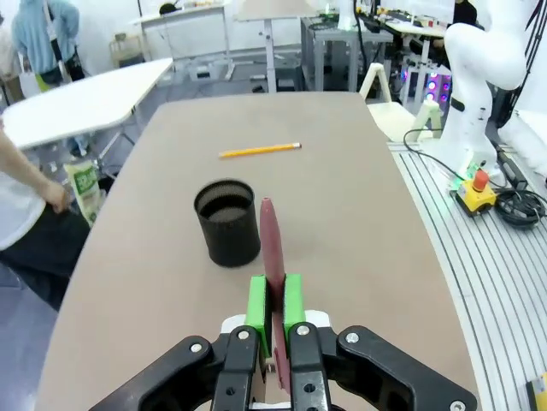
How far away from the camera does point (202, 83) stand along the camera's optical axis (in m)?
3.394

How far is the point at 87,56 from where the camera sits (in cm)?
377.6

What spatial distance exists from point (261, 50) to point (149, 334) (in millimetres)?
4271

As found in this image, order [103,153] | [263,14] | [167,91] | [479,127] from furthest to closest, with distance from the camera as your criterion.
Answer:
[167,91] → [103,153] → [263,14] → [479,127]

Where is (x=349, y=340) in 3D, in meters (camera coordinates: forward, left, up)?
(0.099, -0.026, -0.044)

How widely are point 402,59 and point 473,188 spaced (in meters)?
2.095

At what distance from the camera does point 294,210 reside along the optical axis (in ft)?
1.726

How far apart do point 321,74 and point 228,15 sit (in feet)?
7.246

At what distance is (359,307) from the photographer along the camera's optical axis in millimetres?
392

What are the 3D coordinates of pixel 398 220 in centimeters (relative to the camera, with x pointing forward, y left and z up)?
(49.6, -21.0, -1.3)

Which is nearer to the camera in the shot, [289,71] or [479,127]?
[479,127]

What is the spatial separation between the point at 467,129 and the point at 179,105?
80.0cm

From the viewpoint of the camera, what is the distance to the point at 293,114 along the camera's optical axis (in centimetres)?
76.5

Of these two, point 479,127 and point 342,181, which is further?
point 479,127

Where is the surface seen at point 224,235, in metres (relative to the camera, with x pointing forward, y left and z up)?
(0.398, 0.065, -0.029)

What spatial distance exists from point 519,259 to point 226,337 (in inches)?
29.44

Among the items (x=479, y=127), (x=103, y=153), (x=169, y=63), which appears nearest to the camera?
(x=479, y=127)

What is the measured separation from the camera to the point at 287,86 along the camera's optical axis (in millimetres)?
2642

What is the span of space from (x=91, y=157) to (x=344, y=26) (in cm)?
239.8

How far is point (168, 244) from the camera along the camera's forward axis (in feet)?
1.602

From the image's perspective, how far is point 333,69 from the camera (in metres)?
2.687

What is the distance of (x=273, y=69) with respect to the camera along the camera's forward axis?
2213 millimetres

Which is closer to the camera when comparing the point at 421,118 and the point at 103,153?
the point at 421,118
